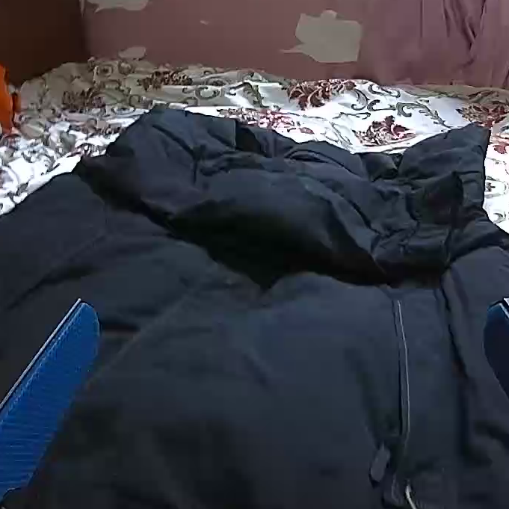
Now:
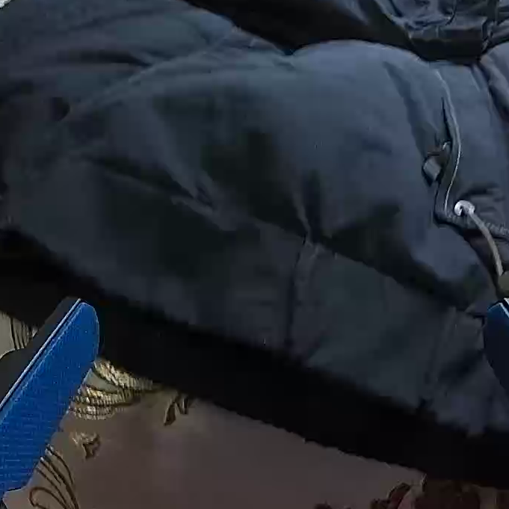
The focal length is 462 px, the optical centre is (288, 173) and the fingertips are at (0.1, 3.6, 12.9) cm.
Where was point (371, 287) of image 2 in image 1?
out of view
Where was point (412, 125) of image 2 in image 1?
[367, 409]
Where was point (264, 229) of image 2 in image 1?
out of view
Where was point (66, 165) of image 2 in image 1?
[85, 485]
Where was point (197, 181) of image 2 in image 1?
[192, 506]
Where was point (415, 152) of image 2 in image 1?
[368, 439]
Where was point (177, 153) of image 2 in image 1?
[171, 476]
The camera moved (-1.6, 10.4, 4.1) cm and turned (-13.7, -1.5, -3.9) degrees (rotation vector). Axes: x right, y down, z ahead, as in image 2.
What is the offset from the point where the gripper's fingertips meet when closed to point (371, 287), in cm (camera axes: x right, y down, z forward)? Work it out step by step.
Same point in image 1: out of view, so can't triangulate
Depth: about 13.3 cm
Right of the camera: about 2.5 cm
Down from the camera: about 3.4 cm
Offset = (right, down, depth) - fingertips = (2.5, 3.4, 13.3) - (0.1, 3.6, 12.9) = (2.4, -0.2, 0.4) cm
Between the fingers? maybe
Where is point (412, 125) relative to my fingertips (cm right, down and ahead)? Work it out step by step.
Same point in image 1: (367, 409)
Lens distortion: too large to triangulate
Depth: about 20.5 cm
Right of the camera: about 5.7 cm
Down from the camera: about -2.2 cm
Offset = (right, down, depth) - fingertips = (5.7, -2.2, 20.5) - (0.1, 3.6, 12.9) = (5.6, -5.8, 7.6) cm
Between the fingers? no
